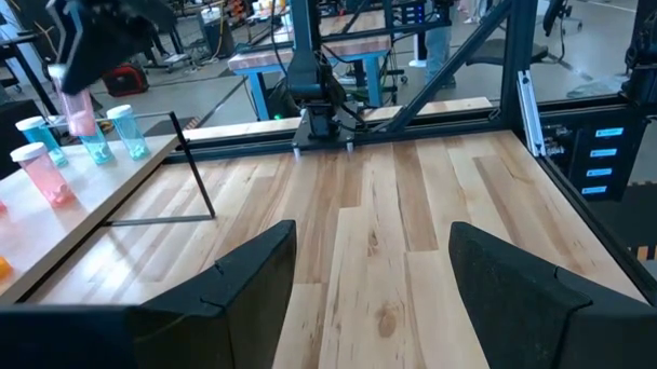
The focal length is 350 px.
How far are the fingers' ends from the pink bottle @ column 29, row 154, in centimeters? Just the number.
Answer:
39.0
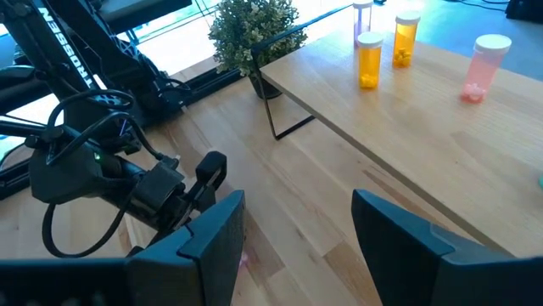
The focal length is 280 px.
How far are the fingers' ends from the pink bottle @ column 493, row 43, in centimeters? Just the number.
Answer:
25.4
